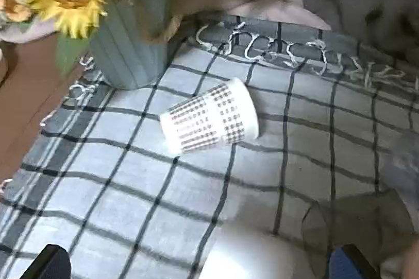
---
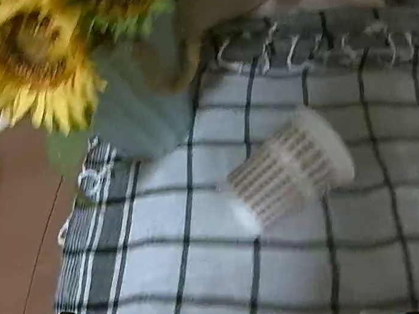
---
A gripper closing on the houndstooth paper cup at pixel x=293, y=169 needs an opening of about 58 mm.
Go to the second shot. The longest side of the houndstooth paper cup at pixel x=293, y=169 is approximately 94 mm.
